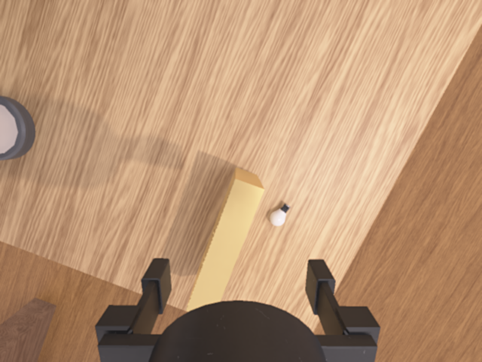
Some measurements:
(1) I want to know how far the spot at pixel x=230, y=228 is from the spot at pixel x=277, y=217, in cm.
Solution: 11 cm
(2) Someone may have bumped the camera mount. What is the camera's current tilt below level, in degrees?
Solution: 80°
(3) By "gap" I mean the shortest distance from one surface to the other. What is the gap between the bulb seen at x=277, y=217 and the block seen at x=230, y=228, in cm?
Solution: 4 cm
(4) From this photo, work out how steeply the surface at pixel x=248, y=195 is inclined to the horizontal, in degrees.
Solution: 0°
